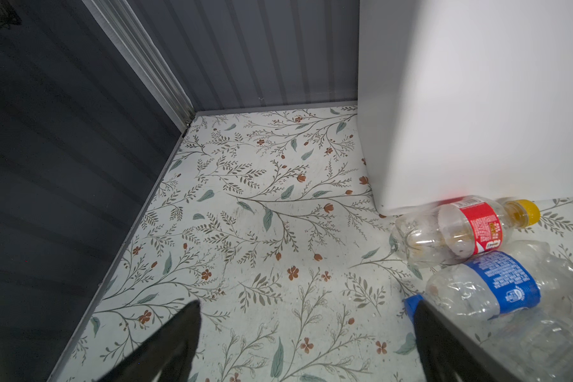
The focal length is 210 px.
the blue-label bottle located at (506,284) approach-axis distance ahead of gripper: 82 millimetres.
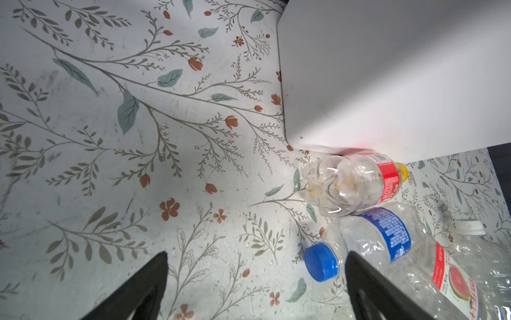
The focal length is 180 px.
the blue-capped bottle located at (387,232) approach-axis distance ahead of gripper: 73 millimetres.
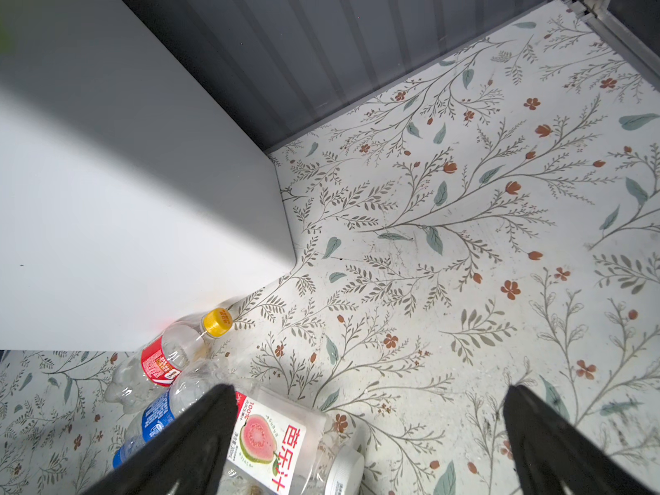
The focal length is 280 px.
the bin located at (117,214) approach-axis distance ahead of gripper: 129 millimetres.
